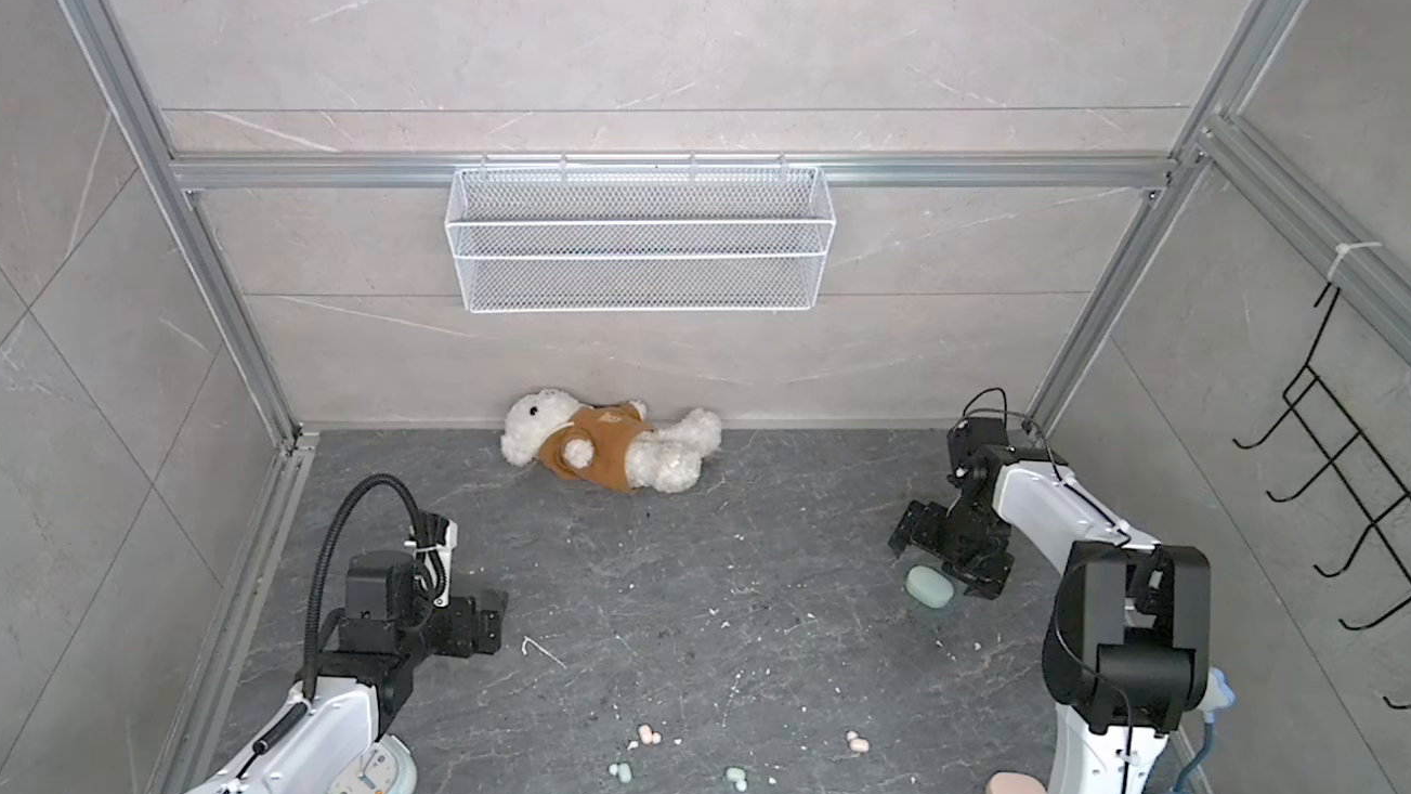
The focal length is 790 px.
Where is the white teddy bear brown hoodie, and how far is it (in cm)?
(614, 442), 109.2 cm
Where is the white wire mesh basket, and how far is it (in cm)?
(557, 249), 95.8 cm
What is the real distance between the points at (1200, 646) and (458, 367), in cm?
94.9
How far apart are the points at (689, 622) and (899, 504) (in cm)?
37.2
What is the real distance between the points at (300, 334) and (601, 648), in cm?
63.0
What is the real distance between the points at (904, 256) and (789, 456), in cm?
32.5
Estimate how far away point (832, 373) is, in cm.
119.9
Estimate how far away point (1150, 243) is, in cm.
99.8
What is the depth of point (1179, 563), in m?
0.580
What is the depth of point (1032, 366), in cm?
120.1
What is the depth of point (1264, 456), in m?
0.839
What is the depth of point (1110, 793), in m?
0.607
